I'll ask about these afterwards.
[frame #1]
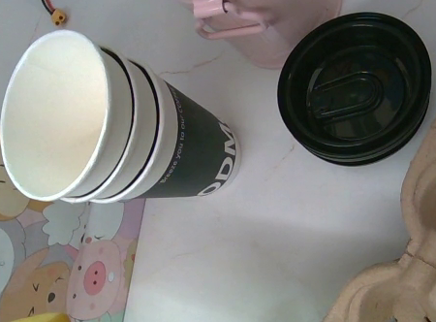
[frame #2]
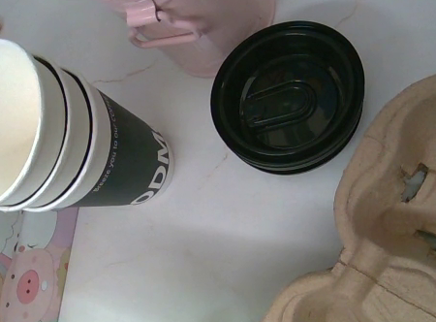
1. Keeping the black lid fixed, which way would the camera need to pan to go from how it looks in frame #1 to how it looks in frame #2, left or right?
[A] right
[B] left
A
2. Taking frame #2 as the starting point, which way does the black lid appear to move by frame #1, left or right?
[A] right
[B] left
A
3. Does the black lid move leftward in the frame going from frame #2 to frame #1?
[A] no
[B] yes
A
